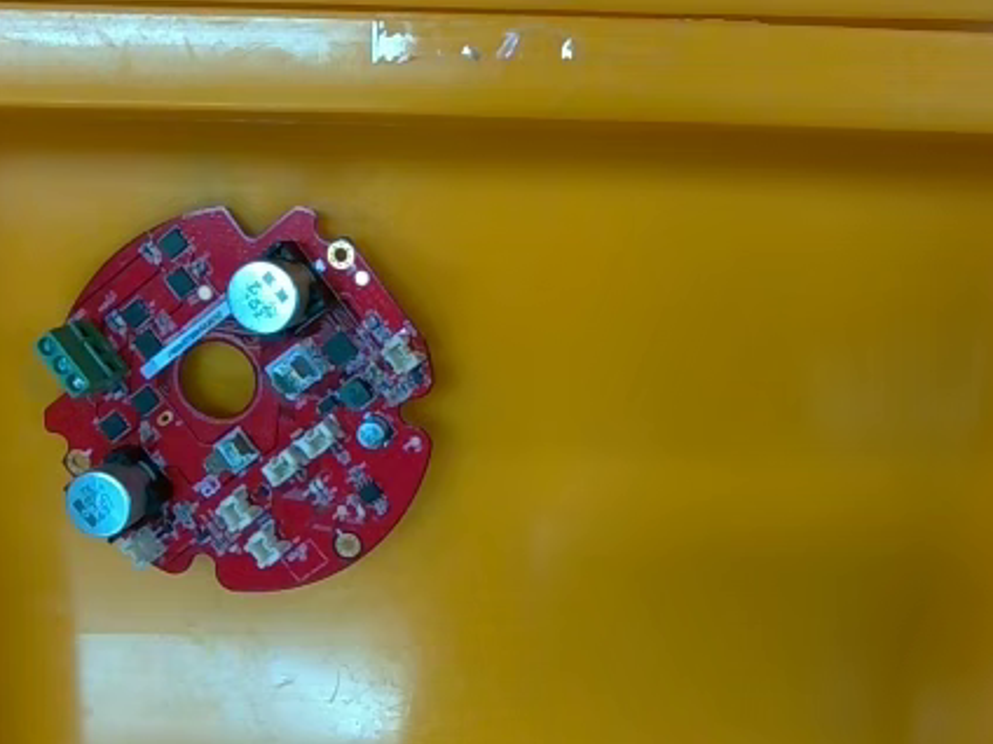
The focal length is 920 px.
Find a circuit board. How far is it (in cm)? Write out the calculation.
Pixel: (233, 401)
Edge pixels: (235, 221), (235, 588)
Size in the image = 588 − 221 = 367 px
Actual size ≈ 8.8 cm
Depth = focal length × actual size / size in the image = 920 × 8.8 / 367 = 22.1 cm
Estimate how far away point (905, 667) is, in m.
0.255
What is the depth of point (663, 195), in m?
0.211
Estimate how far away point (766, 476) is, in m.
0.235
